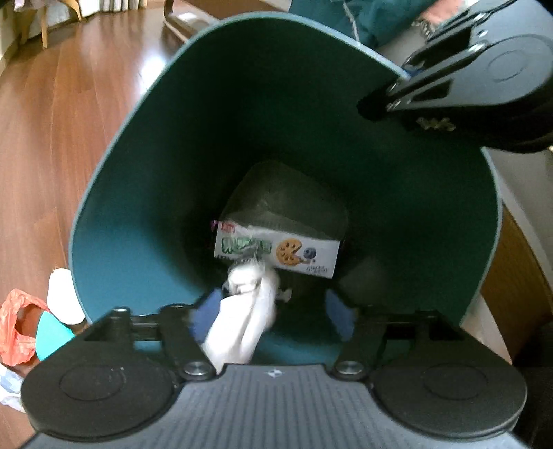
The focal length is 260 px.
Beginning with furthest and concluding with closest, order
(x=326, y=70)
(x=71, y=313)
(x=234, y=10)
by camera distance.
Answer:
(x=234, y=10), (x=71, y=313), (x=326, y=70)

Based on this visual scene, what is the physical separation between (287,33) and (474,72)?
0.112 m

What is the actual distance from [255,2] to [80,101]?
0.507 meters

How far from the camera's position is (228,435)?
0.123ft

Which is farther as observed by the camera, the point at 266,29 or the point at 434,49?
the point at 266,29

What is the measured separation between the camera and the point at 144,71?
0.597 metres

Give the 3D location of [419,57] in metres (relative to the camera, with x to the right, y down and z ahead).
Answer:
(0.076, -0.093, 0.107)

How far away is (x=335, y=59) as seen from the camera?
133 millimetres

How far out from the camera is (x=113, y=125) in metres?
0.467

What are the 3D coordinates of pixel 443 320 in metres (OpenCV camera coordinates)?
(0.060, 0.036, 0.078)

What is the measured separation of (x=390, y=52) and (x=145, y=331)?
0.438 m

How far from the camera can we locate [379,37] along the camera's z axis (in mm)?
283

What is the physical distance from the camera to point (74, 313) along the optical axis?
0.267m

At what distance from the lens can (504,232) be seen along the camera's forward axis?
0.908ft

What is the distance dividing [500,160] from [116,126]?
28.46 inches

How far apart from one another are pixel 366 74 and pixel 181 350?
16.2 centimetres

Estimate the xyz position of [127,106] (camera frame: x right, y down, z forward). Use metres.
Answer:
(-0.378, -0.287, 0.506)

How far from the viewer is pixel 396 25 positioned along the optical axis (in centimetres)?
25.8

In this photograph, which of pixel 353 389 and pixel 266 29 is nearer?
pixel 353 389

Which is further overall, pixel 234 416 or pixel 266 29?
pixel 266 29

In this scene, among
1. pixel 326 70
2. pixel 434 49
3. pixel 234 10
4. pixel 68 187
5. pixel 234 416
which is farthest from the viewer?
pixel 234 10

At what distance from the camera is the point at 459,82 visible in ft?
0.197

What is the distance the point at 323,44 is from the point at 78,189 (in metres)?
0.474
